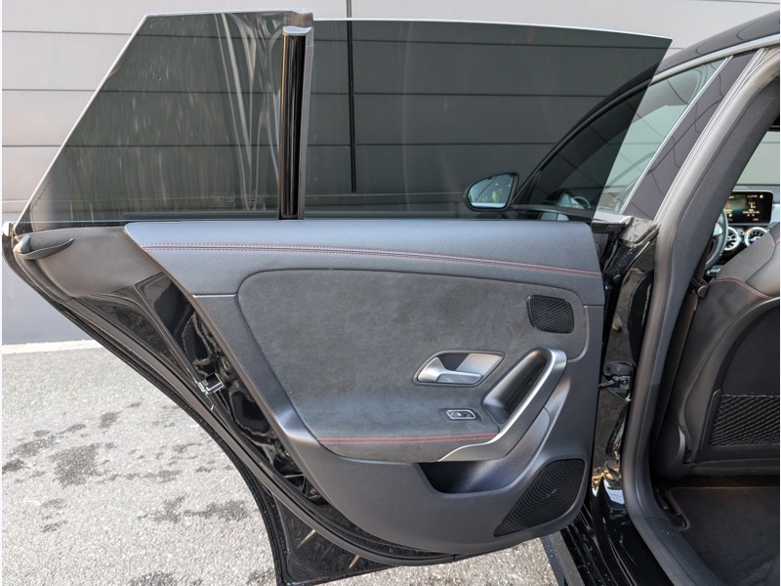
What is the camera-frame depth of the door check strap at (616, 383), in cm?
117.5
